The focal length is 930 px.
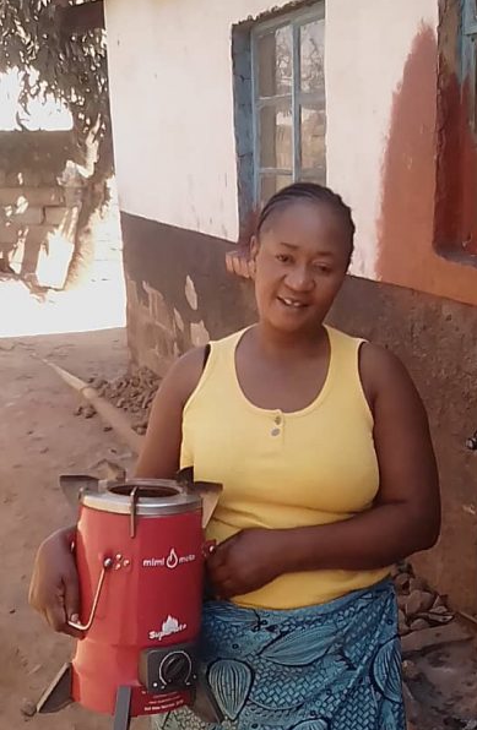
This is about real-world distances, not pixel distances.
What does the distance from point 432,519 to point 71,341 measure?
8.30 metres

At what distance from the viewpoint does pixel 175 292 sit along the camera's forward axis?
6278mm

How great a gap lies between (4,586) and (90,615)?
9.53ft

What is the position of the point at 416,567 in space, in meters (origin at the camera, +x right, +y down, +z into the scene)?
(0.65, 0.74, 3.38)

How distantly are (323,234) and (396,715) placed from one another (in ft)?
2.52

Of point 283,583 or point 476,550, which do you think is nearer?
point 283,583

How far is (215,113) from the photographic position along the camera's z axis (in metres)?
5.22

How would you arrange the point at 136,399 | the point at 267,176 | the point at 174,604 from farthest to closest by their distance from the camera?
the point at 136,399 → the point at 267,176 → the point at 174,604

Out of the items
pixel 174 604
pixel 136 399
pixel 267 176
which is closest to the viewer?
pixel 174 604

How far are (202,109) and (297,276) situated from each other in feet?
13.9

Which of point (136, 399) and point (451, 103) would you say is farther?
point (136, 399)

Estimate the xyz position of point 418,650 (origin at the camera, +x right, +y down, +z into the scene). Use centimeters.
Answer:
(55, 87, 281)

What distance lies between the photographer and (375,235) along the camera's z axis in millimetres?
3355

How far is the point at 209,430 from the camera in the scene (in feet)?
4.65

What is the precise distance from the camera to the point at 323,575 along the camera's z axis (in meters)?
1.40

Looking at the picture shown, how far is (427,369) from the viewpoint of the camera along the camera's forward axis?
3.11 m

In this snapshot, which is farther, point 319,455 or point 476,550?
point 476,550

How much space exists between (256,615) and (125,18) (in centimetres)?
617

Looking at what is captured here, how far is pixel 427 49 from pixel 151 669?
229 cm

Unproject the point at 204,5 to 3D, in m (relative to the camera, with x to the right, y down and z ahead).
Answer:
(-0.19, -1.99, 5.17)

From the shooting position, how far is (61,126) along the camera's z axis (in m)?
12.5

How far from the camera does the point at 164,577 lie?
4.21ft

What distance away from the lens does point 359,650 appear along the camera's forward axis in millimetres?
1422
